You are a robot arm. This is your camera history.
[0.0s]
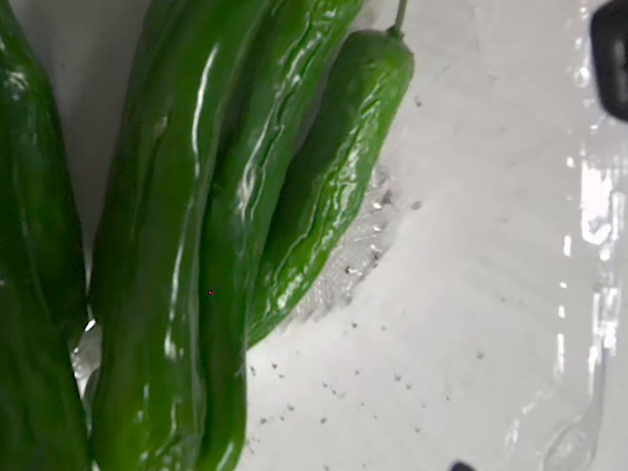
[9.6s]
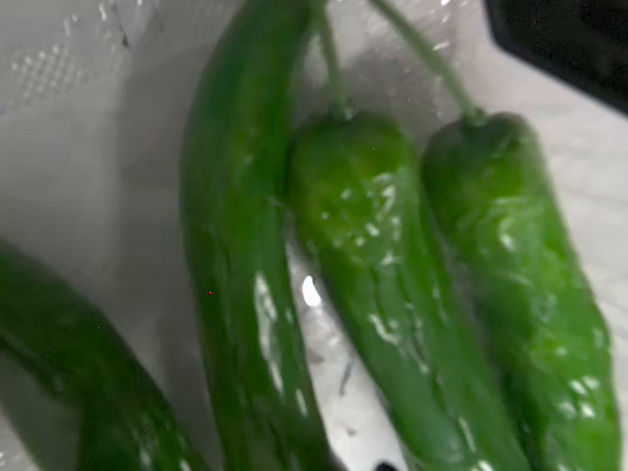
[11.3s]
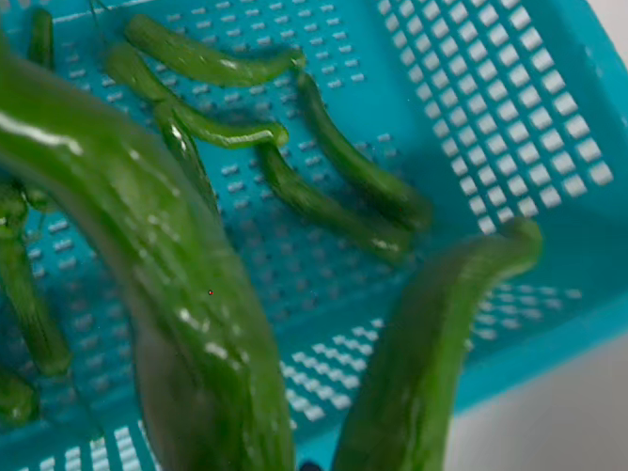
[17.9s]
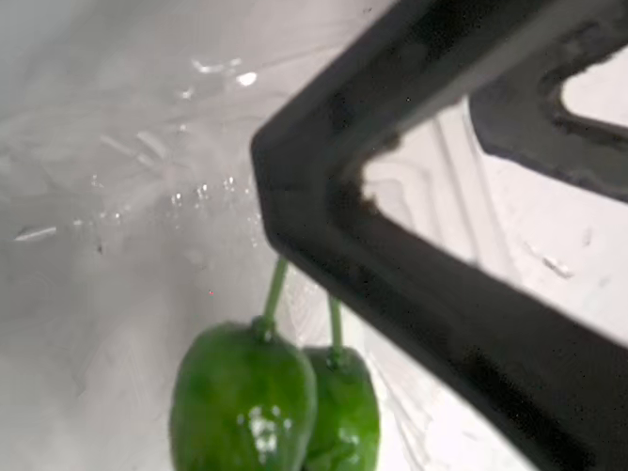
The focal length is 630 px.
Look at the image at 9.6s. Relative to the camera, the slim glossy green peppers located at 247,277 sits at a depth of 3.5 inches.
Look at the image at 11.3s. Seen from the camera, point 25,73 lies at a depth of 2.6 inches.
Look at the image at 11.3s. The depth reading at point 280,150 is 13.1 inches.
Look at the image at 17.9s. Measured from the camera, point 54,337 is 5.3 inches away.
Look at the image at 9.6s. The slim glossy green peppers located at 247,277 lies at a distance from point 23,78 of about 1.7 inches.
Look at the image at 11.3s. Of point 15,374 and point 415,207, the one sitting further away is point 415,207.
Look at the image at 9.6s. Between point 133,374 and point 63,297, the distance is 0.6 inches.
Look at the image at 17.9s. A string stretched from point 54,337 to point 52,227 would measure 0.9 inches.
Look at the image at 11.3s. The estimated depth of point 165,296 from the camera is 3.0 inches.
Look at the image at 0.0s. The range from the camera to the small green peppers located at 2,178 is 3.8 inches.
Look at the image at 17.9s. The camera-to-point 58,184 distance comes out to 5.2 inches.
